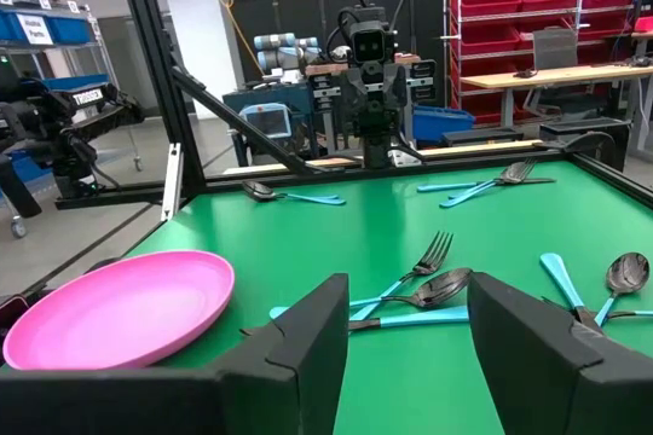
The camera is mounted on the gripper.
To get closer to the blue handle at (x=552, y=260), which way should the gripper slide sideways in the camera's view, left or right? -> right
A person stands in front of the camera, facing it. Which of their hands, right or left, is farther from the pink plate at (x=126, y=314)? -> left
Left or right: which direction should I push the blue handle to close its gap with the photo's centre line? -> left
Which way should I slide the crop box to centre the pink plate at (x=126, y=314), left or right? -> left
